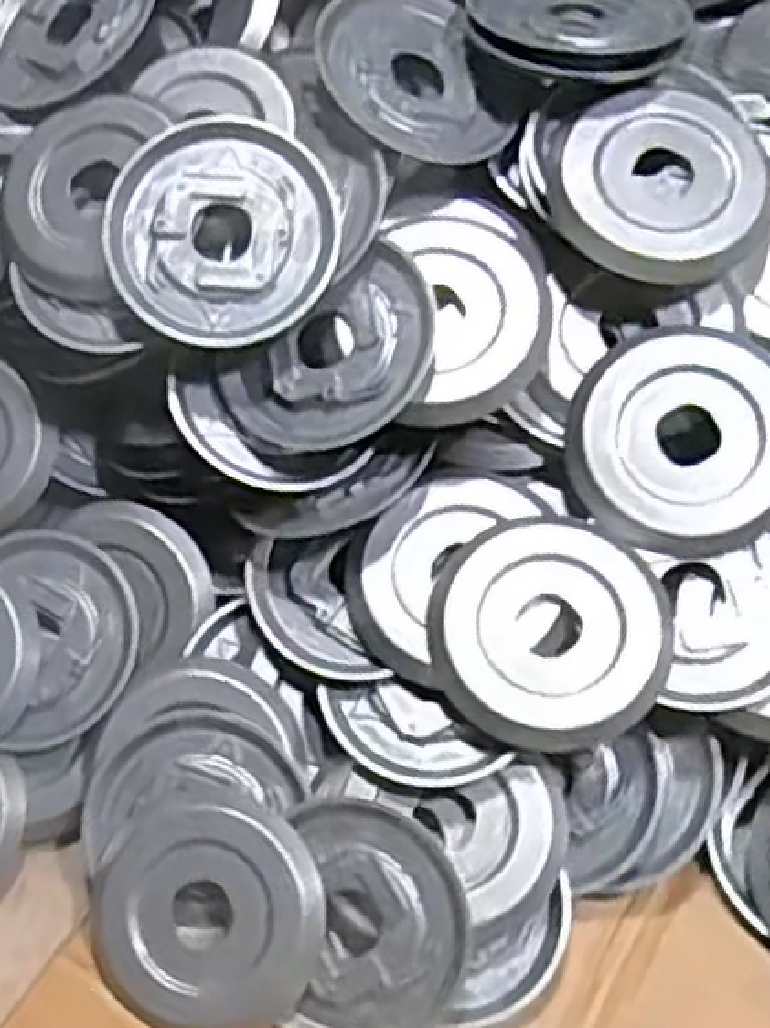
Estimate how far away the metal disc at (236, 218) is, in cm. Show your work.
Edge pixels: (101, 229), (342, 230)
Actual span ≈ 9.0 cm
Span in the image = √((342 - 101)² + (230 - 229)²) = 241 px
Focal length ≈ 1170 px
Distance from the camera = focal length × actual span / span in the image = 1170 × 9.0 / 241 = 43.7 cm
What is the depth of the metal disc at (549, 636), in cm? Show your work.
Edge pixels: (427, 631), (672, 631)
Actual span ≈ 8.8 cm
Span in the image = 672 - 427 = 245 px
Distance from the camera = focal length × actual span / span in the image = 1170 × 8.8 / 245 = 42.0 cm
